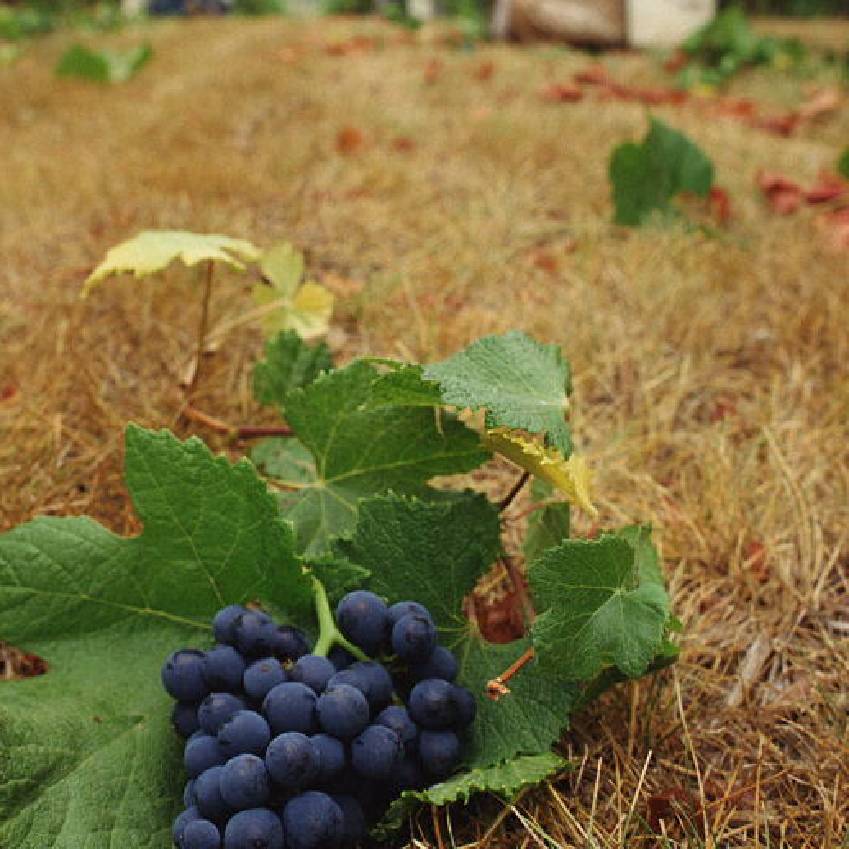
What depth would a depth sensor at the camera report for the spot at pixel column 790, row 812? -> Approximately 0.373 meters.
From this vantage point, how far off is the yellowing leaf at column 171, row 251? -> 0.531 meters or so.
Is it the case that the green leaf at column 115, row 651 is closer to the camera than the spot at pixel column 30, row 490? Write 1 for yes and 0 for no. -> 1
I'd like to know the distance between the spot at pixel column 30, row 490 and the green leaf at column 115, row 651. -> The distance is about 0.146 meters.
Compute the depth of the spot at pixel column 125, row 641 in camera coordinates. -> Roughly 0.402 meters.
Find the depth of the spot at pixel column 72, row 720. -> About 0.372 meters from the camera.
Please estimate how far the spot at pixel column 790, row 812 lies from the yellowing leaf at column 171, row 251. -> ~0.386 meters
